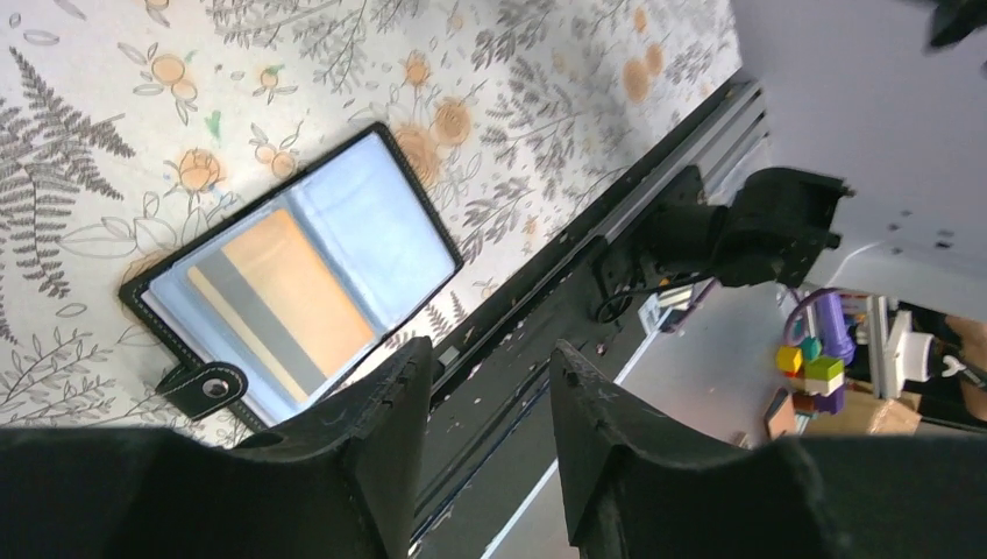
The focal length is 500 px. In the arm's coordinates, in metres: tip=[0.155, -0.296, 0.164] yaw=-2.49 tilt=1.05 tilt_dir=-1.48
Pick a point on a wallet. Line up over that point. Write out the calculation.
Wallet: at (272, 303)
Where the gripper would land: (299, 311)
Error right in the picture ≈ -0.014 m
Error up in the picture ≈ 0.005 m
Picture right, in the arm's axes = (cos(yaw), sin(yaw)) = (cos(-2.49), sin(-2.49)) = (-0.795, -0.606)
Picture up, in the arm's axes = (-sin(yaw), cos(yaw)) = (0.606, -0.795)
Move = error right × picture right + error up × picture up = -0.014 × (-0.795, -0.606) + 0.005 × (0.606, -0.795) = (0.014, 0.005) m
Goal = tip + move = (0.155, -0.296) + (0.014, 0.005) = (0.169, -0.291) m
Length of the move = √(0.014² + 0.005²) = 0.015 m
Lined up already (within 0.02 m)? 0.015 < 0.02, so yes
